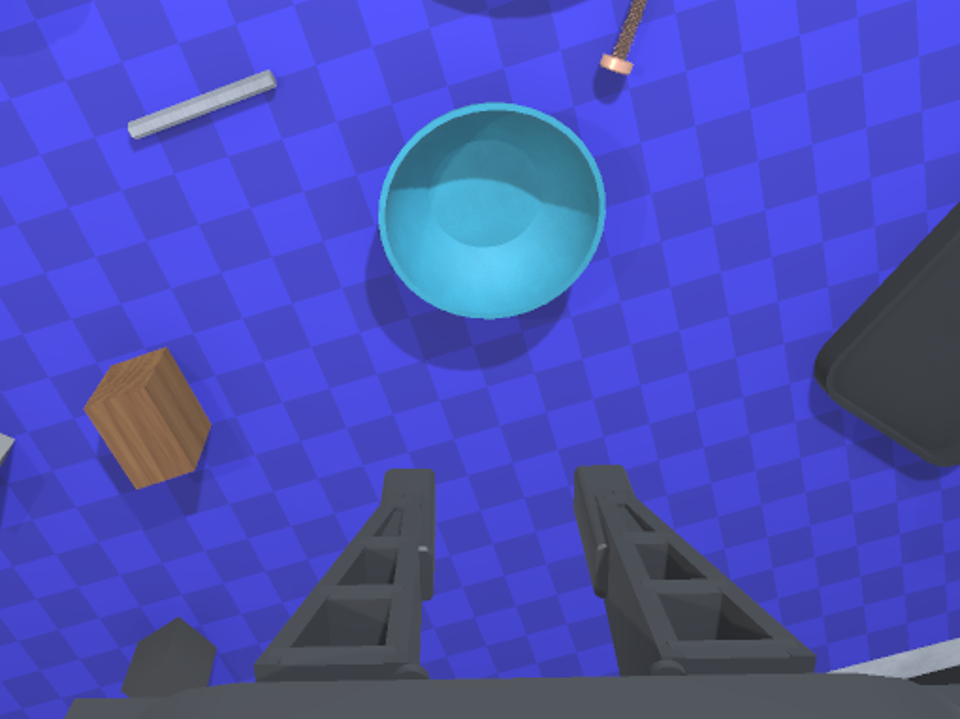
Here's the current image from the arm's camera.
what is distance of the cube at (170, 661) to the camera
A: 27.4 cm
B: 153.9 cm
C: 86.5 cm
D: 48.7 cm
D: 48.7 cm
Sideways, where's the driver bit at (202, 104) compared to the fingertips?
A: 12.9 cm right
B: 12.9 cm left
B: 12.9 cm left
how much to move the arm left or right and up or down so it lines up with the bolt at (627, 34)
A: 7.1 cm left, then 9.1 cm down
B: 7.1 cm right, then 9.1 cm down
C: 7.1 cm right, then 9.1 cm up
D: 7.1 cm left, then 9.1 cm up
C: 7.1 cm right, then 9.1 cm up
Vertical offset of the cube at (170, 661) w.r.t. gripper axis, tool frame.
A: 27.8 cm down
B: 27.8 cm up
A: 27.8 cm down
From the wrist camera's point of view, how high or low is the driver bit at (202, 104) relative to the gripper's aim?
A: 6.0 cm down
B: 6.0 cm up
B: 6.0 cm up
